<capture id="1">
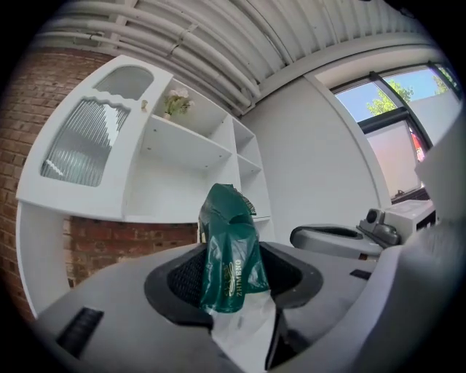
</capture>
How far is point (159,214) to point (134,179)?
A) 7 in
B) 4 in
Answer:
A) 7 in
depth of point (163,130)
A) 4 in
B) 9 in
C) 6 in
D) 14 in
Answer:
D) 14 in
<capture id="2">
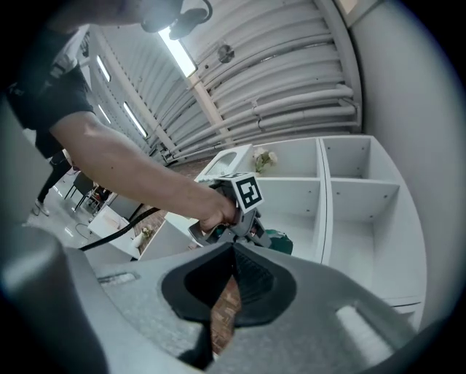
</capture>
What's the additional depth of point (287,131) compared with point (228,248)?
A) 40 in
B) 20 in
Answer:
A) 40 in
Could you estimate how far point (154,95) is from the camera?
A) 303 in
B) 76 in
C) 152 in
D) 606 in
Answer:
B) 76 in
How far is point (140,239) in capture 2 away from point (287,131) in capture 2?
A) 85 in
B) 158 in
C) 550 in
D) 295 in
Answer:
A) 85 in
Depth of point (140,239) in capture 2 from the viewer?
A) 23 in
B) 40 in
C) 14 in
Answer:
B) 40 in
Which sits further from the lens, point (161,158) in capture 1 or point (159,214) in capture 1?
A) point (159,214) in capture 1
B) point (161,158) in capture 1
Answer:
B) point (161,158) in capture 1
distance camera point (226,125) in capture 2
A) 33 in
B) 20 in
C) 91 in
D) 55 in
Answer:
D) 55 in
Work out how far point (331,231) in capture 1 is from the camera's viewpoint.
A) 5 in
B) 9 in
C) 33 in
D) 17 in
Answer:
A) 5 in
